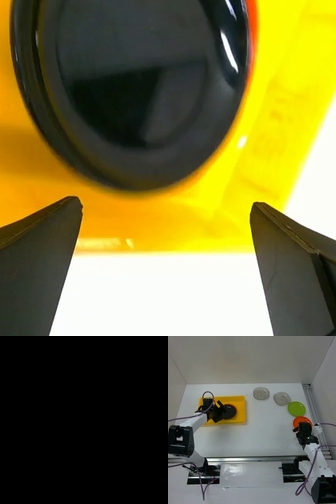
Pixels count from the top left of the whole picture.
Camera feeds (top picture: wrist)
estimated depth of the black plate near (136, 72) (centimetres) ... 15.7
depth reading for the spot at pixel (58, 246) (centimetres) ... 12.7
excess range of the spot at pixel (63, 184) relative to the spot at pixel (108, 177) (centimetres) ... 3.7
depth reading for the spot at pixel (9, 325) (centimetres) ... 9.0
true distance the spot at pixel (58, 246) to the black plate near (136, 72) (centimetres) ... 8.9
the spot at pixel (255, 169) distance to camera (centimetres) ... 27.1
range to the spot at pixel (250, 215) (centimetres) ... 14.9
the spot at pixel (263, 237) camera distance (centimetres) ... 12.5
